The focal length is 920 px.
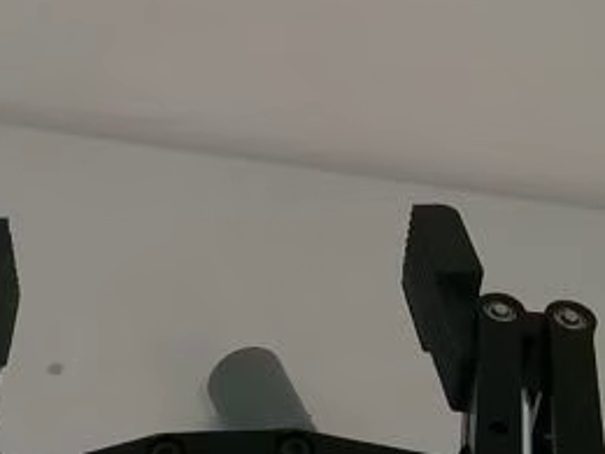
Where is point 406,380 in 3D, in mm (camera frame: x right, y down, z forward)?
(39, 59, 370)

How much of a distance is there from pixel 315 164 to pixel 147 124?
3.54 inches

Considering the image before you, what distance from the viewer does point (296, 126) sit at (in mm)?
468

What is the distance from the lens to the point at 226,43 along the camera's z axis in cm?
44.2

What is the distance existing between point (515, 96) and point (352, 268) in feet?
0.385

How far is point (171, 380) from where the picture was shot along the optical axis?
35.4 centimetres

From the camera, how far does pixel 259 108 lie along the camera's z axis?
18.22 inches

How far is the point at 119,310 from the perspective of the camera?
0.377 meters

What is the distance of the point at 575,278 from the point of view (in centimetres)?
43.1

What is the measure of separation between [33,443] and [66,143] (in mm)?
183

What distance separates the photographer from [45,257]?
39.4 cm

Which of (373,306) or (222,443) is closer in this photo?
(222,443)

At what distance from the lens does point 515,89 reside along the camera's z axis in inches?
17.59

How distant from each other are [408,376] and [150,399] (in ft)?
0.332

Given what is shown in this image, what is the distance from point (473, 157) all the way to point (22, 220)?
223 mm

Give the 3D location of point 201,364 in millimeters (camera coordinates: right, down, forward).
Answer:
(-40, 53, 364)

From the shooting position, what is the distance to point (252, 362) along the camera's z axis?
0.993 feet

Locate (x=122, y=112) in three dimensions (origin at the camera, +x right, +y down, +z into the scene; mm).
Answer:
(-95, -60, 472)

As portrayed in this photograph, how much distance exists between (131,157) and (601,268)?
0.228m

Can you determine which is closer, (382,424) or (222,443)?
(222,443)
